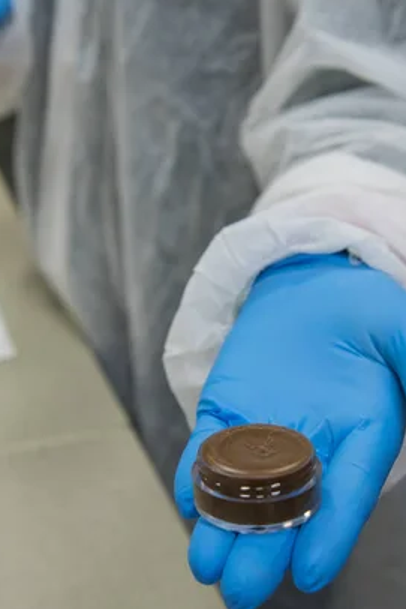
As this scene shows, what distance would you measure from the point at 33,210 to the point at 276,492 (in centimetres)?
64

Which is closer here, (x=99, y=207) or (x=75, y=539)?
(x=75, y=539)

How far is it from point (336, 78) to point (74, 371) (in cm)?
37

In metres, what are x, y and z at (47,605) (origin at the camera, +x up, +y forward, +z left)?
(-0.20, 0.65, 0.10)

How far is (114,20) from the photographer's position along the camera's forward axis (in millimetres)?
819

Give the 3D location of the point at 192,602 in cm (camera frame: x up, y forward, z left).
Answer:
(-19, 66, 1)

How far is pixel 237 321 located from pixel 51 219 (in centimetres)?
43

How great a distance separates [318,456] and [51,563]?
28 cm

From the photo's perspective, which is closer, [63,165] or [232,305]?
[232,305]

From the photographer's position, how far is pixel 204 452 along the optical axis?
1.51ft

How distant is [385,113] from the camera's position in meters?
0.64

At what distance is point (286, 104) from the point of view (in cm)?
71

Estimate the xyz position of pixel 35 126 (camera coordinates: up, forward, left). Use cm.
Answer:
(17, 100, 16)

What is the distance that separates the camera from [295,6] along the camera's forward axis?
0.74 m

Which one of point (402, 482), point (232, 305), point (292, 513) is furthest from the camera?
point (402, 482)

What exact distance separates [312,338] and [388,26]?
0.23m

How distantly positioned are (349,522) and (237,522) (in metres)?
0.05

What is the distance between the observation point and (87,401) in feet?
2.84

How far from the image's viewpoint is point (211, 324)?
61cm

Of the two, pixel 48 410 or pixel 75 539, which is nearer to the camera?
pixel 75 539

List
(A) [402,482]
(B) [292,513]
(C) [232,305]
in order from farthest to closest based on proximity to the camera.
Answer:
(A) [402,482]
(C) [232,305]
(B) [292,513]

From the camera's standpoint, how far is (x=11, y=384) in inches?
34.8

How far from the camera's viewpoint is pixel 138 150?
0.83 meters
